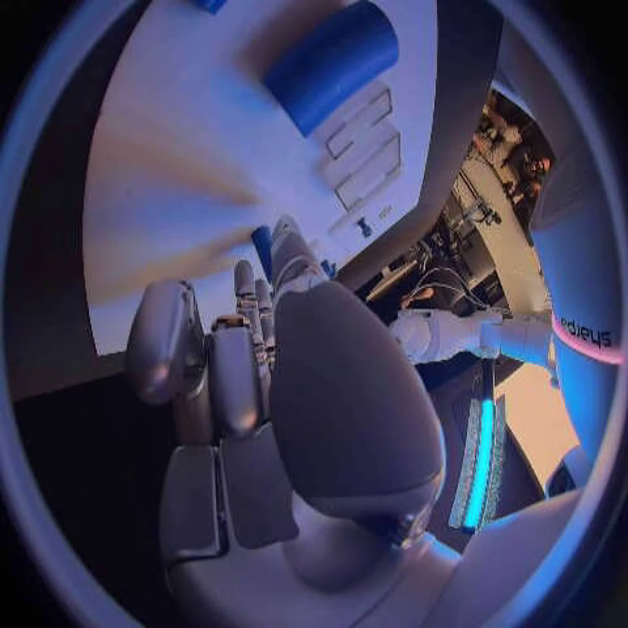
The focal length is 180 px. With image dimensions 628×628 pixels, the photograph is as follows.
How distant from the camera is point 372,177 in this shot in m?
0.14

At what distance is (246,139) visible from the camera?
3.05 inches

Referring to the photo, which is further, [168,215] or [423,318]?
[423,318]

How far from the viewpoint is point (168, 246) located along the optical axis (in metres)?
0.10

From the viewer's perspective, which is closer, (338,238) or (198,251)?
(198,251)

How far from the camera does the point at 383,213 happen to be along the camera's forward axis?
24.2 centimetres

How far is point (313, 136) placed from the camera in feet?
0.32

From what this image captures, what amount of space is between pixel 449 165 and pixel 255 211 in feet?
1.11

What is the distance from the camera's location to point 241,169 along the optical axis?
0.09 metres

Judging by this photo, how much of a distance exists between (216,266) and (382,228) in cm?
28.2

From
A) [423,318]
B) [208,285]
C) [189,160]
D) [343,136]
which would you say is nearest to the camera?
[189,160]

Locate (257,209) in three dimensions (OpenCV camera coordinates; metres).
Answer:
(-0.041, -0.065, 0.124)

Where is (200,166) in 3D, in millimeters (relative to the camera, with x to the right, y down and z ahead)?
(-61, -66, 74)

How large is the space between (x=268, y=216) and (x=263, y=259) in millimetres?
34

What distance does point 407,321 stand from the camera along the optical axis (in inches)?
15.12

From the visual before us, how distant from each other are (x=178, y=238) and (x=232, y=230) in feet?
0.14

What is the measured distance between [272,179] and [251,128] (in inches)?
1.49

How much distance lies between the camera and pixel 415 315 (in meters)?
0.39

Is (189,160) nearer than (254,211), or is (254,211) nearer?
(189,160)

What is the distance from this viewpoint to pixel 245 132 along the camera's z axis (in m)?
0.07

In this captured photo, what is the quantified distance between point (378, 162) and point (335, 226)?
92 millimetres

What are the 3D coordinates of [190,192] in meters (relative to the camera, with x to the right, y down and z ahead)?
(-0.071, -0.057, 0.081)

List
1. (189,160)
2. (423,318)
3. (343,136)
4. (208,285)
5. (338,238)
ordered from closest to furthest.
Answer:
(189,160) < (343,136) < (208,285) < (338,238) < (423,318)
